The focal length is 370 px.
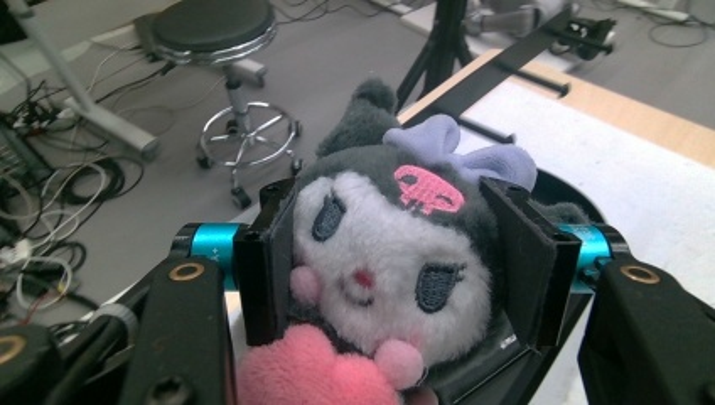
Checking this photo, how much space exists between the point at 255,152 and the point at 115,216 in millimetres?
484

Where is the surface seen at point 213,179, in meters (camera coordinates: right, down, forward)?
(-0.495, -0.079, 1.252)

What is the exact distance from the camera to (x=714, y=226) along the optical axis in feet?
1.23

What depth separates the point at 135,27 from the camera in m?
1.87

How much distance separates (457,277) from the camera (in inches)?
3.44

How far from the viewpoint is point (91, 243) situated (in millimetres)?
1093

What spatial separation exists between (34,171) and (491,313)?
1.60 meters

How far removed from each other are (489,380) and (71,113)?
5.791 feet

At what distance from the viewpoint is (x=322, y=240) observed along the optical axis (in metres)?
0.09

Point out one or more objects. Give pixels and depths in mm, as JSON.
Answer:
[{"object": "plush toy", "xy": [383, 253], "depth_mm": 86}]

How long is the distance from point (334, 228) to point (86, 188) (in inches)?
57.17

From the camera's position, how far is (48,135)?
1379 mm

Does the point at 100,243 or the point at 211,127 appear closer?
the point at 100,243

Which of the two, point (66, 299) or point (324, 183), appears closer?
point (324, 183)

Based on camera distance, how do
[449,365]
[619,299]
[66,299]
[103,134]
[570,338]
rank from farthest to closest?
[103,134], [66,299], [570,338], [449,365], [619,299]

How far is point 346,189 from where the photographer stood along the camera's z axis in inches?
3.72

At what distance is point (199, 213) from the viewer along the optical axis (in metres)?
1.17

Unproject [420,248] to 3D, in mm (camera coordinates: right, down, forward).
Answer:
(15, 11, 86)
